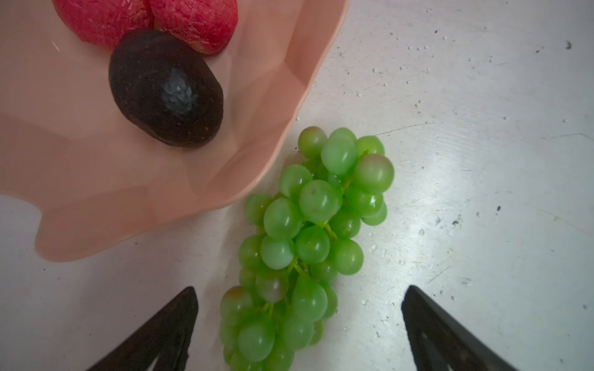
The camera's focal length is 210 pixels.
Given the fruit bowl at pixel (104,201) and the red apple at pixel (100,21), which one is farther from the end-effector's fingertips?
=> red apple
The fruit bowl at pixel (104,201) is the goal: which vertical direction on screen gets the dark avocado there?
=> down
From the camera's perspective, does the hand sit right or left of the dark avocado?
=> right
